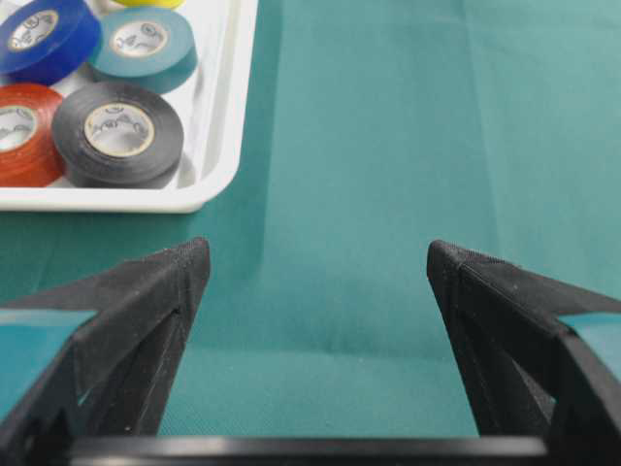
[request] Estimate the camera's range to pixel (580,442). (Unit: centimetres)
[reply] 8.5 cm.
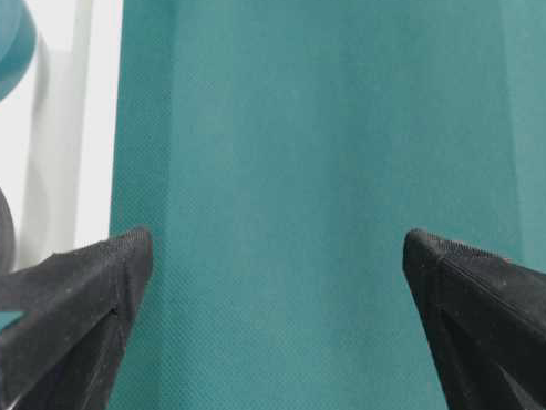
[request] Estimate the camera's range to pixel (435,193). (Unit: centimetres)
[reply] 26.4 cm.
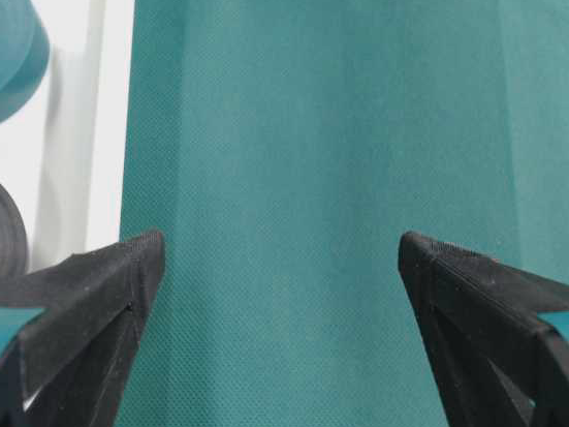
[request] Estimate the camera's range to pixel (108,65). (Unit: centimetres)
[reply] 22.1 cm.
